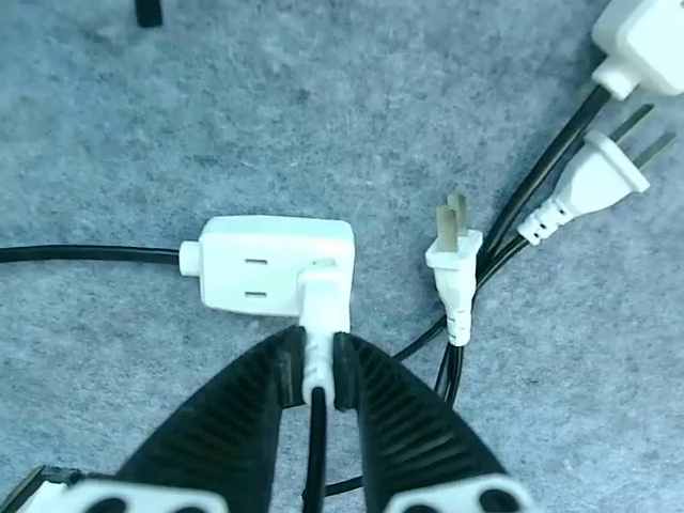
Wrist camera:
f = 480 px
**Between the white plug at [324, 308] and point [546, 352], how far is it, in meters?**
0.105m

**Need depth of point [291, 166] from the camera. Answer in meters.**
About 0.151m.

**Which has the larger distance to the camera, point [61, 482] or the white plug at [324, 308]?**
My answer is point [61, 482].

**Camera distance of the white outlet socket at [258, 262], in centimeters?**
Roughly 15.1cm from the viewpoint.

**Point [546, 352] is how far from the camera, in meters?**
Approximately 0.192m.

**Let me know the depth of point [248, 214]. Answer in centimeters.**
The depth is 15.9cm.

